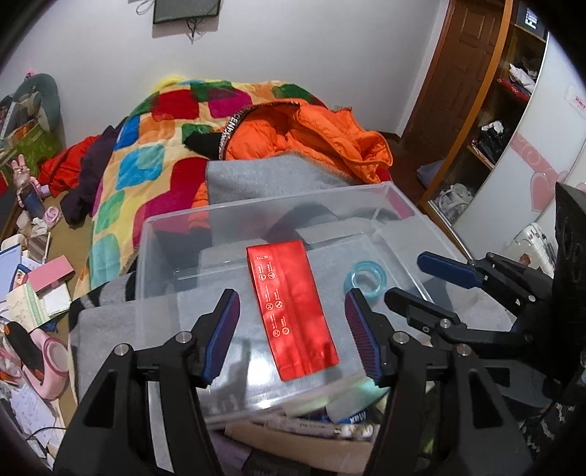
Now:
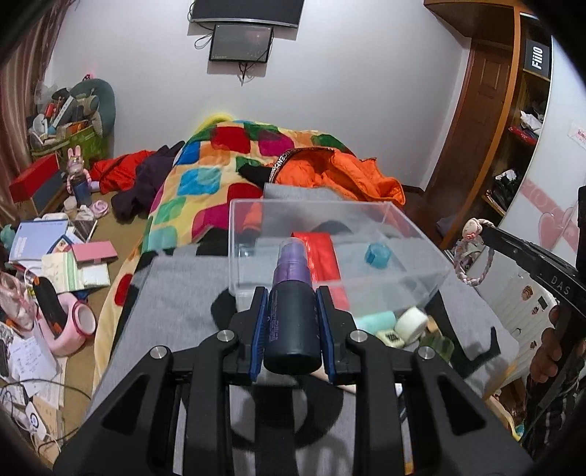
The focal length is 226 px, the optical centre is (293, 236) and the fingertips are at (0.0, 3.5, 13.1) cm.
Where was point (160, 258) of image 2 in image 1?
[86, 312]
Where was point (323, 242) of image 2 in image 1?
[292, 259]
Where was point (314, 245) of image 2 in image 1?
[279, 266]
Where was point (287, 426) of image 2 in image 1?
out of view
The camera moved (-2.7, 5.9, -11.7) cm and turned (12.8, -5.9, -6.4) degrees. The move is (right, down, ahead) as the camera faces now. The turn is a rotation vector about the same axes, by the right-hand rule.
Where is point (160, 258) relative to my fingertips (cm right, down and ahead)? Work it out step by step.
In image 1: (86, 312)
Lens distortion: too large to triangulate
Depth: about 26.7 cm
Right of the camera: about -18.1 cm
Down from the camera: about 2.9 cm
From the fingertips = (right, down, depth) - fingertips = (-18.1, 2.9, 26.7) - (0.0, 3.5, 13.1) = (-18.1, -0.6, 13.6) cm
Is that point where the fingertips would close? no
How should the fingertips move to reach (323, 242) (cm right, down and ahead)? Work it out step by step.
In image 1: (292, 259)
Lens distortion: small
Without the rotation = (292, 259) rotated by (-12.8, 5.9, 6.4) degrees = (310, 313)
Shift in y = 313 - 242 = 71 px
Pixels from centre = 313 - 236 = 77 px
Depth = (focal length * move down - pixels from centre * move ahead) / shift = (226 * 5.9 - 77 * (-11.7)) / 71 = (1333.4 - (-900.9)) / 71 = 2234.3 / 71 = 31.5 cm
Right of the camera = (x - centre x) * depth / focal length = (323 - 293) * 31.5 / 226 = 4.2 cm
Down from the camera = (y - centre y) * depth / focal length = (242 - 236) * 31.5 / 226 = 0.8 cm
From the fingertips = (right, down, depth) - fingertips = (4.2, 0.8, 31.5) - (0.0, 3.5, 13.1) = (4.2, -2.7, 18.4) cm
Is that point where the fingertips would close? no
